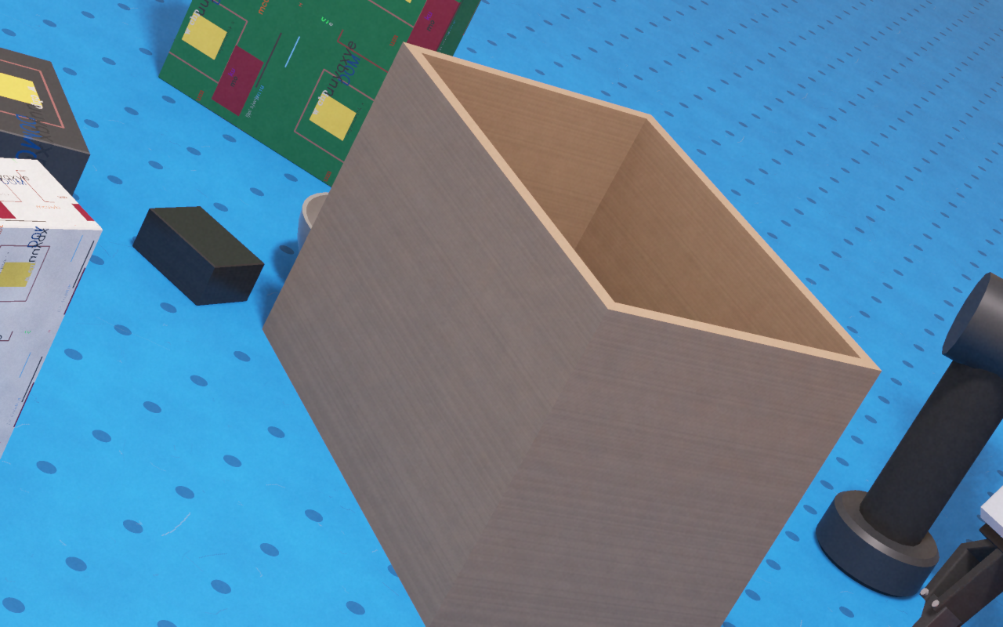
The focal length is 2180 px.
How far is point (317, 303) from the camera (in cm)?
138.3
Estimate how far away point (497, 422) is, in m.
1.197
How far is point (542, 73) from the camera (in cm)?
221.1
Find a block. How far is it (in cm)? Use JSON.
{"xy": [197, 255], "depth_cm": 141.8}
